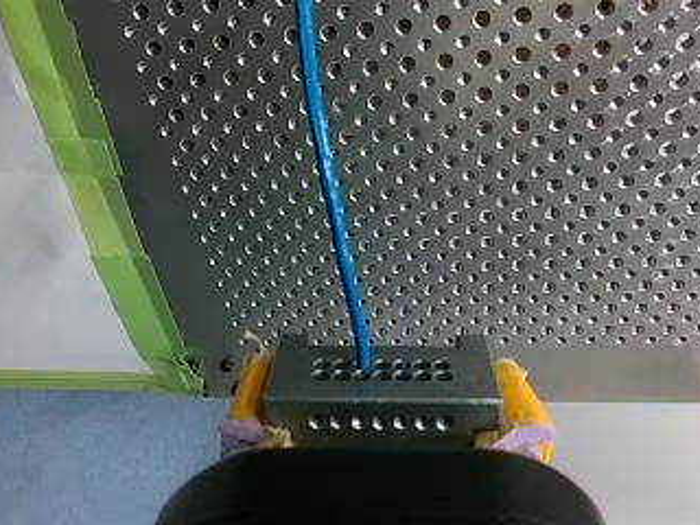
1. Camera-to-surface at (674, 246) range?
(a) 11 inches
(b) 23 inches
(c) 16 inches
c
2. Taking 30 inches as the threshold, is the surface at (320, 278) beyond it from the camera?
(a) No
(b) Yes
a
3. Find the distance between the surface at (18, 108) and the camera.
(a) 29 inches
(b) 9 inches
(c) 52 inches
(d) 16 inches
d
4. Which of the surface at (545, 60) and the surface at (692, 416) is at the front, depth-wise?
(a) the surface at (545, 60)
(b) the surface at (692, 416)
a
